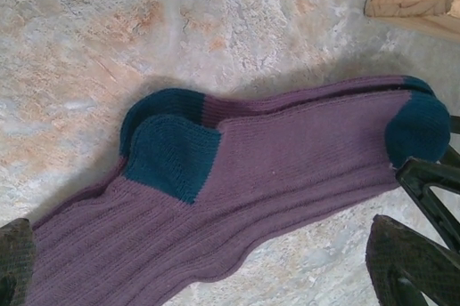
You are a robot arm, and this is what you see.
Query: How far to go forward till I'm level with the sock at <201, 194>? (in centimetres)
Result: 6.5cm
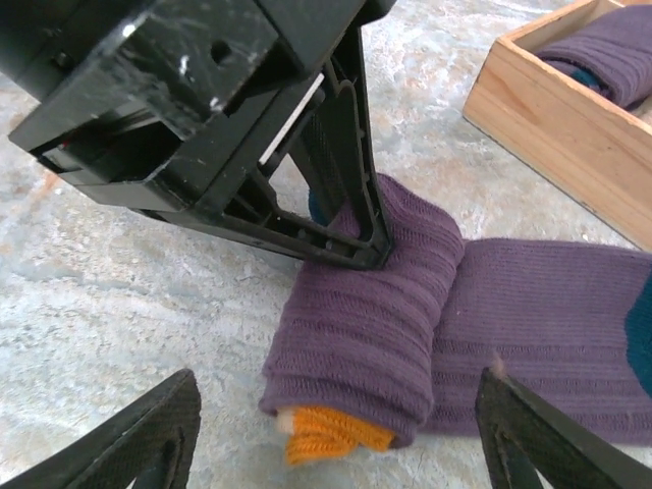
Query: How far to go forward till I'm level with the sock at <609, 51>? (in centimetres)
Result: 16.2cm
